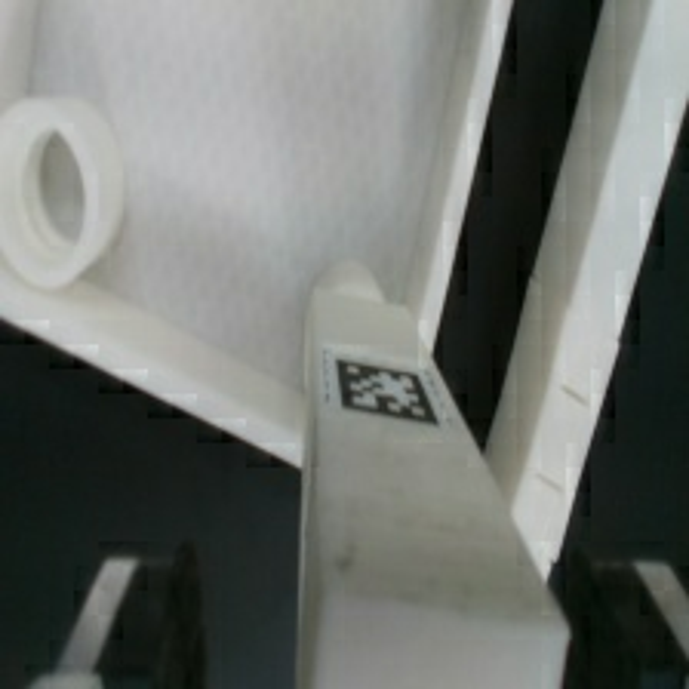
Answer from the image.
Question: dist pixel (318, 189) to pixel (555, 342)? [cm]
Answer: 9.2 cm

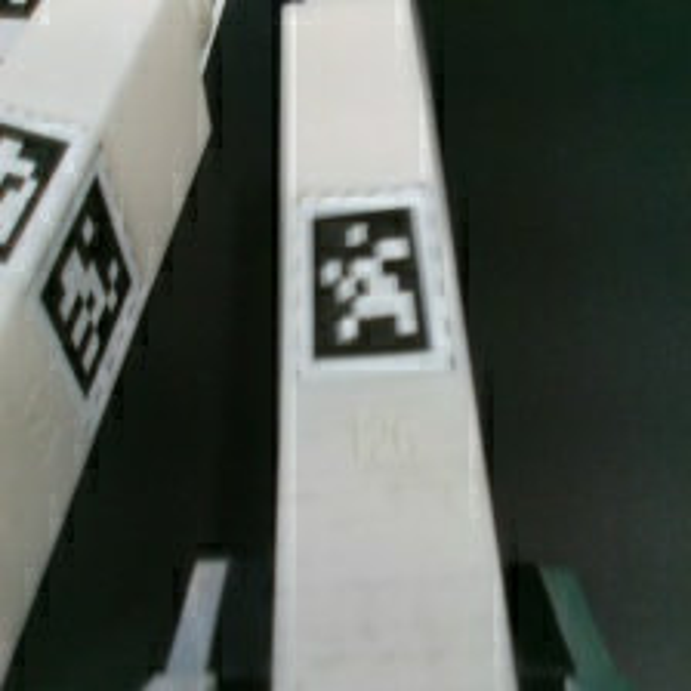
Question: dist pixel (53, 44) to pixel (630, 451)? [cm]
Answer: 13.6 cm

